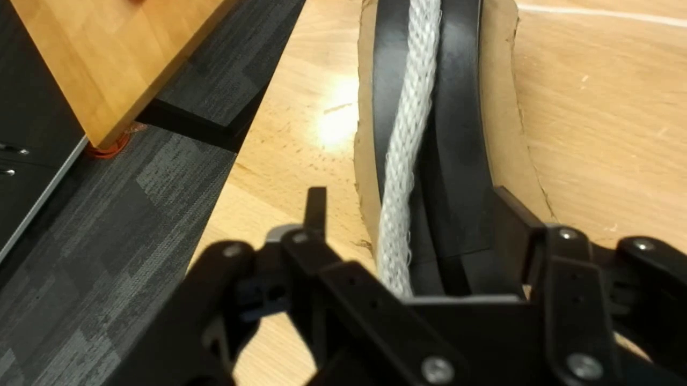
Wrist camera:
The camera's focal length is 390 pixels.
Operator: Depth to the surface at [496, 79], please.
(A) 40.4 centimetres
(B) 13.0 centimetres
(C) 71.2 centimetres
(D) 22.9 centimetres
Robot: D
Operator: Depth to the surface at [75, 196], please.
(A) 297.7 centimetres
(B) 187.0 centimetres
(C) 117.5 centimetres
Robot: B
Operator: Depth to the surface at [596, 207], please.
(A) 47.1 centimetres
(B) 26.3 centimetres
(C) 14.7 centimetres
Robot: B
